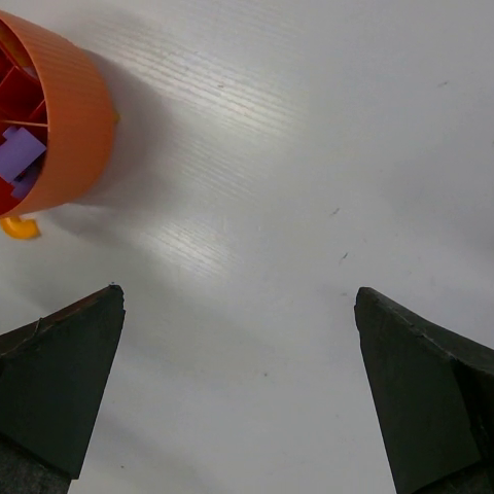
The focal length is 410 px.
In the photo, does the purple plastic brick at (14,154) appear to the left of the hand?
Yes
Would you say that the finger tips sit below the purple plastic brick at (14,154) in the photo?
Yes
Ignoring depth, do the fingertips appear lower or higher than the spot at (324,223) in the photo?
Lower
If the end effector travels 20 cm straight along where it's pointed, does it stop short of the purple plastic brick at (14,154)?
No
